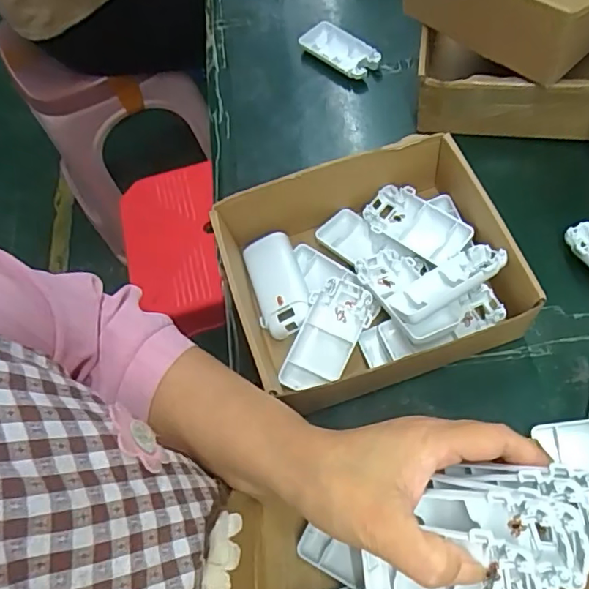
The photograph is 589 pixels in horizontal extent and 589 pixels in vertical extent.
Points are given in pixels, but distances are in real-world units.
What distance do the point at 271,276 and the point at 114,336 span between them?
0.15 metres

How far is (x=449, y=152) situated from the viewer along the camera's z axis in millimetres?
439

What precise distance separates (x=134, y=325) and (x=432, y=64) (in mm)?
401

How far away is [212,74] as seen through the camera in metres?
0.62

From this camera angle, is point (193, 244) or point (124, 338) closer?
point (124, 338)

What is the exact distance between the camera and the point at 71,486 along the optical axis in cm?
23.4

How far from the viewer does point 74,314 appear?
344 millimetres

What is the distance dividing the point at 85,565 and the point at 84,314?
16.4 cm

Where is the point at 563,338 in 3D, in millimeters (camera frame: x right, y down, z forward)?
(223, 36, 413)

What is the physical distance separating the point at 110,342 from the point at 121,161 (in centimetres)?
126.7

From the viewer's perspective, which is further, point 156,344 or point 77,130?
point 77,130

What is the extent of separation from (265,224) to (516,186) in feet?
0.88

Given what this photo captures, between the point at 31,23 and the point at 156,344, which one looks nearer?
the point at 156,344

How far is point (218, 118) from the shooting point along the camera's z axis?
0.60 meters

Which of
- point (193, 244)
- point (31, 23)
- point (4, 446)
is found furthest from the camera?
point (31, 23)

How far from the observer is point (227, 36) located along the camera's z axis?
658mm

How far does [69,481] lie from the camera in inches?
9.26

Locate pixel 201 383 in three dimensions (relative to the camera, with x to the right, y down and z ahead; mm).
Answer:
(-57, 57, 346)

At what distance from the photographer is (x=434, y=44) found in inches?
20.45

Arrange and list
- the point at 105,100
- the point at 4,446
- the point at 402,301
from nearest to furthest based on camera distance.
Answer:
the point at 4,446 → the point at 402,301 → the point at 105,100

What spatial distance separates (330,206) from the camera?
48.1cm

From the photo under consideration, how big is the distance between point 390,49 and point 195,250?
426 mm

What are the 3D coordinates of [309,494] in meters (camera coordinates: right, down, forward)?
(0.009, 0.102, 0.268)
